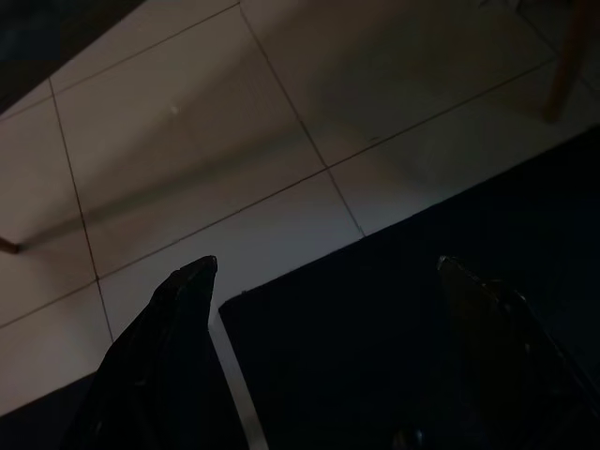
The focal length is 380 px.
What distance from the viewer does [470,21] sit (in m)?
0.883

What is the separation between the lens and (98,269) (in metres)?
0.800

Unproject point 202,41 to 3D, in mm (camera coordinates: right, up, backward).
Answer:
(-245, 441, -916)

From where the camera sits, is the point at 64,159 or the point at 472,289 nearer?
the point at 472,289

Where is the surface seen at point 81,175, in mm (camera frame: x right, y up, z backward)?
(-506, 110, -863)

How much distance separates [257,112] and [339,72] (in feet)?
0.686

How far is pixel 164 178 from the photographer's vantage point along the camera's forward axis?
0.838m

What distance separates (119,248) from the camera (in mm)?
808

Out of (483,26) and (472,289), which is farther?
(483,26)

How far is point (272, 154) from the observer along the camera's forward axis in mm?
827

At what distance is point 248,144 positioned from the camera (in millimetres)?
838

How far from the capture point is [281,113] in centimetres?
85.1

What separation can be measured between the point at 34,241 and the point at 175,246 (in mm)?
333

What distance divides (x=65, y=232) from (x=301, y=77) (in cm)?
63.0

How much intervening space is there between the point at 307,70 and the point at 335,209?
0.343m

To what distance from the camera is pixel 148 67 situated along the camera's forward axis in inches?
35.71

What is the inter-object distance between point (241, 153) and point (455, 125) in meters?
0.469

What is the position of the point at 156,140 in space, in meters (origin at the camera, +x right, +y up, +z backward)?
(-0.334, 0.190, -0.861)

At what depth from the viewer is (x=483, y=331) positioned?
0.085m

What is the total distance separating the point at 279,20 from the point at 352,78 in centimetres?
23.7
